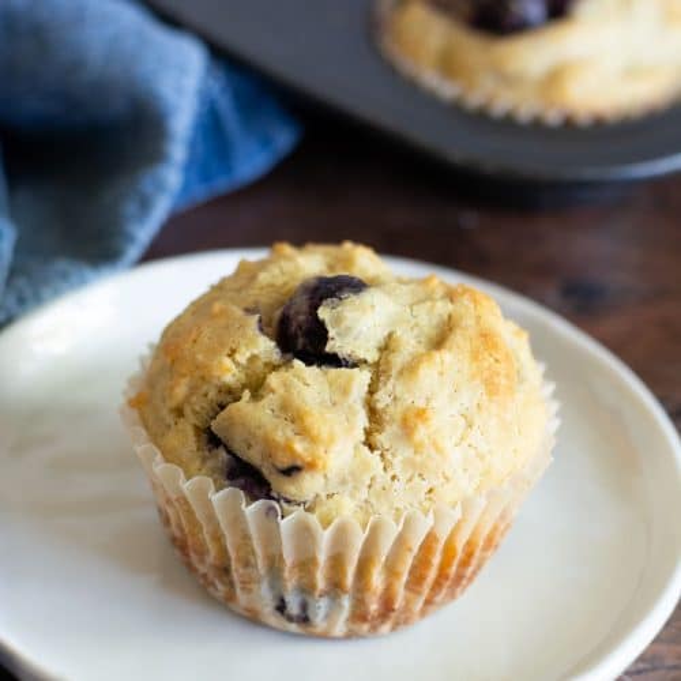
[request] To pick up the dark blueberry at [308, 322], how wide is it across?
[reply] About 1.4 centimetres, judging by the image.
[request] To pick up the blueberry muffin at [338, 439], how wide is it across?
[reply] About 6.9 centimetres, judging by the image.
